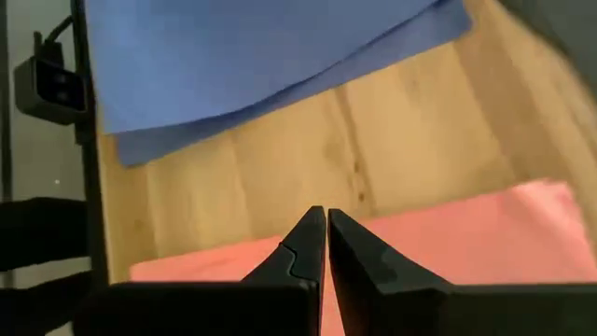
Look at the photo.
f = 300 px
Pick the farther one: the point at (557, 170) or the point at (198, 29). the point at (198, 29)
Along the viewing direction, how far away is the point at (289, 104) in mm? approx. 235 millimeters
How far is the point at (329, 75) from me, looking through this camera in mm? approx. 229 millimeters
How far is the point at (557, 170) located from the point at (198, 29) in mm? approx. 292 millimeters
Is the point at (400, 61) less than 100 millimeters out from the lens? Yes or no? no
